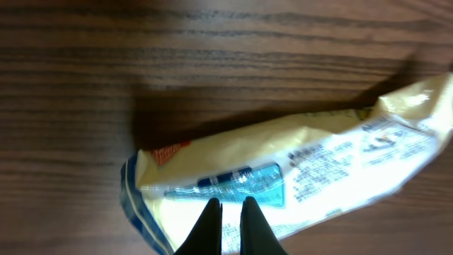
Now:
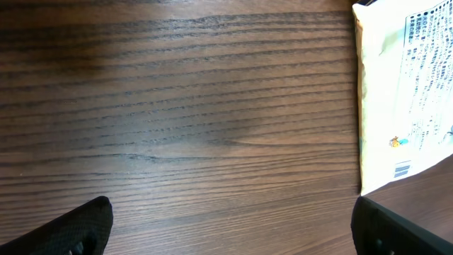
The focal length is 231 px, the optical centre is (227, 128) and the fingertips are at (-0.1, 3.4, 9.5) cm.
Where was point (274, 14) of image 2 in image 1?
[329, 56]
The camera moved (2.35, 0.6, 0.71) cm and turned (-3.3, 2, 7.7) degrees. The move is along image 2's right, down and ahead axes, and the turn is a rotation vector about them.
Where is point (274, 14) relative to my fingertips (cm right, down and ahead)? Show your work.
Match in image 1: (329, 56)
Lens distortion: small
Without the rotation = (329, 56) rotated by (3.3, -2, -7.7) degrees = (310, 30)
Disparity in x = 310 - 274 = 36 px
Pixels from centre = 310 - 227 = 83 px
Depth = (focal length · move right - pixels from centre · move ahead) / disparity = (231 · 2.35 - 83 · 0.71) / 36 = (542.85 - 58.93) / 36 = 483.92 / 36 = 13.4 cm
Right of the camera = (x - centre x) · depth / focal length = (274 - 227) · 13.4 / 231 = 2.7 cm
Down from the camera = (y - centre y) · depth / focal length = (14 - 128) · 13.4 / 231 = -6.6 cm
From the fingertips = (right, down, depth) - fingertips = (2.7, -6.6, 13.4) - (-0.1, 3.4, 9.5) = (2.8, -10.0, 3.9) cm
Would the fingertips close on that exact spot? no
